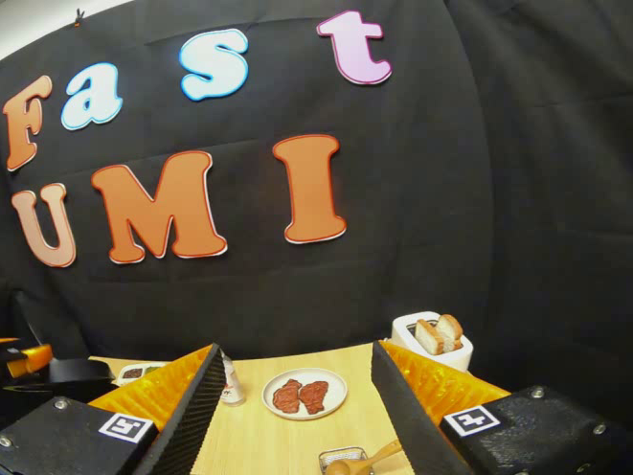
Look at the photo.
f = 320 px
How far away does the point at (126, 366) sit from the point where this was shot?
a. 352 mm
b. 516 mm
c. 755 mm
c
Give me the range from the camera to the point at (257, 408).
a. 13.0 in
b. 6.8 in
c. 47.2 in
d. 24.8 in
d
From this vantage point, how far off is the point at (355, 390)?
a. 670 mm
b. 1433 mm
a
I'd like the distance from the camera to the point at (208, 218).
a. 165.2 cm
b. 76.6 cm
b
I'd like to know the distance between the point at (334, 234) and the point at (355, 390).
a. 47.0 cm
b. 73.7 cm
a
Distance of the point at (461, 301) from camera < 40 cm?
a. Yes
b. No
b
